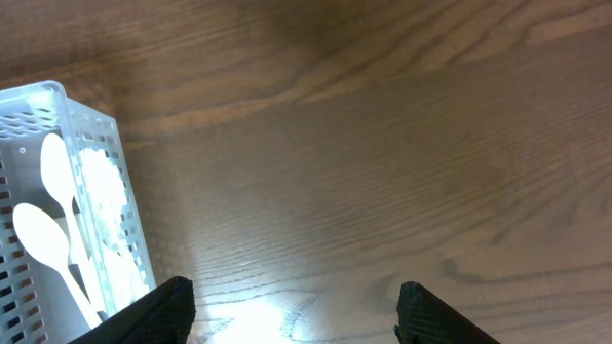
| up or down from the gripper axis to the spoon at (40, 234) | Down. |
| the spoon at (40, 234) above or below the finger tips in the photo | Above. |
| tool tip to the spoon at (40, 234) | 29.9 cm. |
